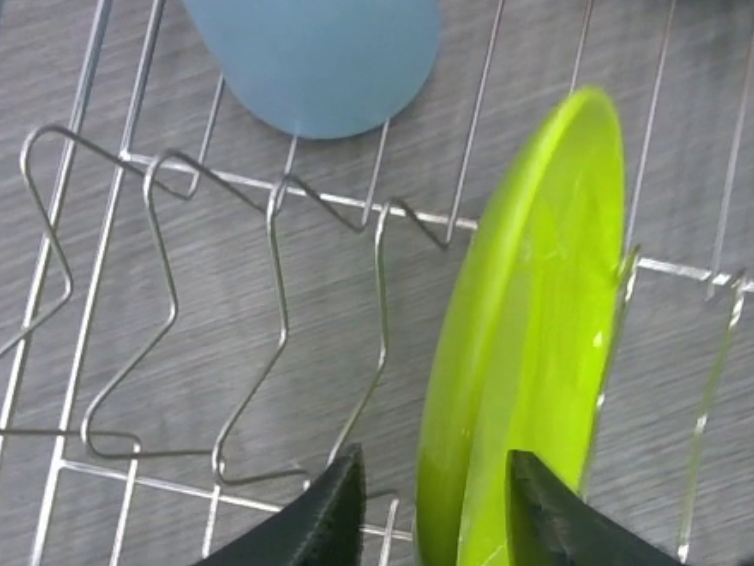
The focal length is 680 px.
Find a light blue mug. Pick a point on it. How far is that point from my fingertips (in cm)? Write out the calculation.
Where the fingertips would meet: at (442, 467), depth ≈ 14.9 cm
Light blue mug: at (324, 50), depth ≈ 17.9 cm
Ahead = object depth - fingertip depth = 17.9 - 14.9 = 3.0 cm
Right of the fingertips ≈ -3.2 cm
Down from the fingertips ≈ -10.8 cm
Total distance = sqrt(ahead^2 + right^2 + down^2) = sqrt(3.0^2 + (-3.2)^2 + (-10.8)^2) = 11.7 cm
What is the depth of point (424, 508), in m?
0.119
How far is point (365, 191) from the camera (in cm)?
25.5
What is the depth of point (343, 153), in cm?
25.5
